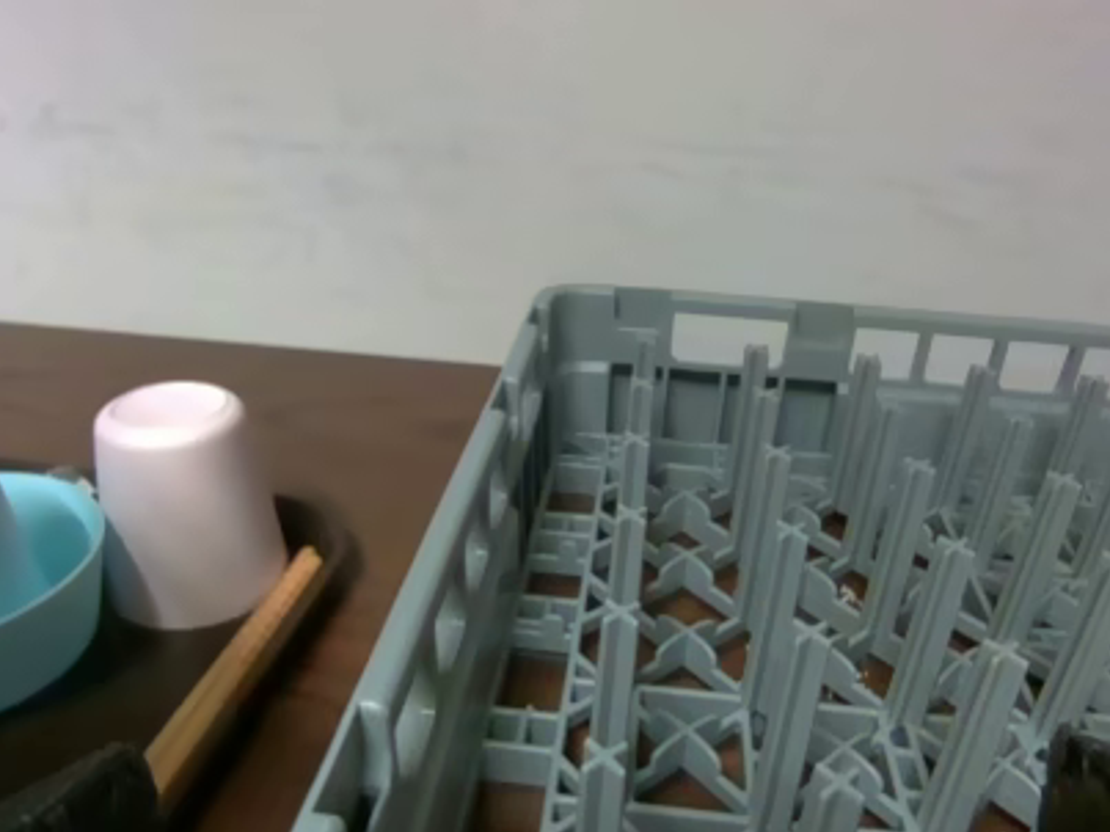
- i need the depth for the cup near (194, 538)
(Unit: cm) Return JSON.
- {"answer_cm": 34.4}
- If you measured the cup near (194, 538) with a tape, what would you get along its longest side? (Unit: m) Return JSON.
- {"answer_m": 0.096}
